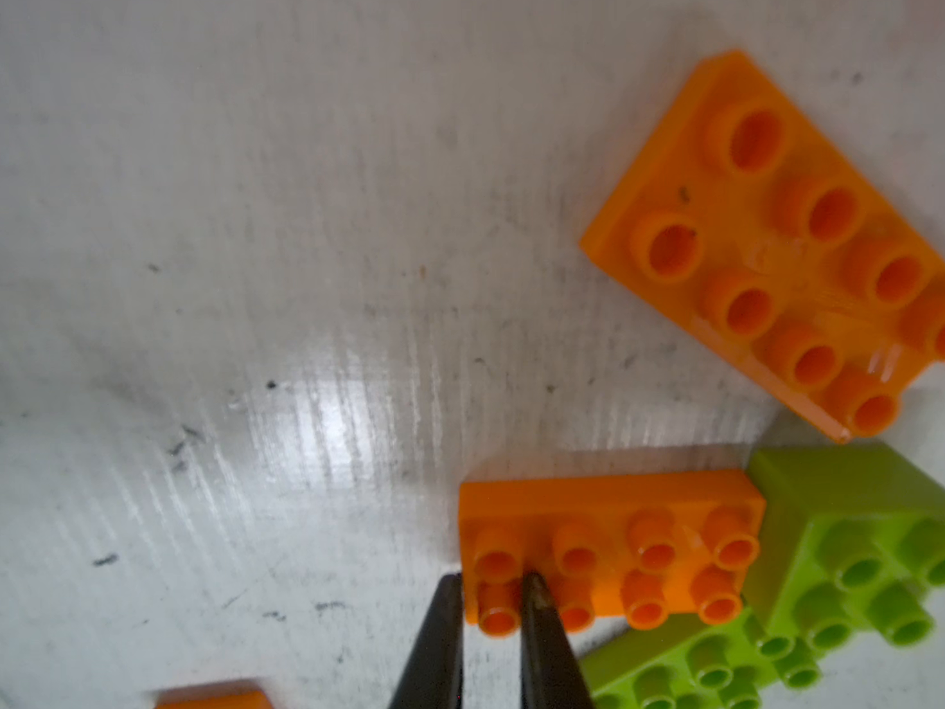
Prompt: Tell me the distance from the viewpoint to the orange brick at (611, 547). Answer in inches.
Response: 4 inches

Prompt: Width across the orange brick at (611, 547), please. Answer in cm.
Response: 3 centimeters

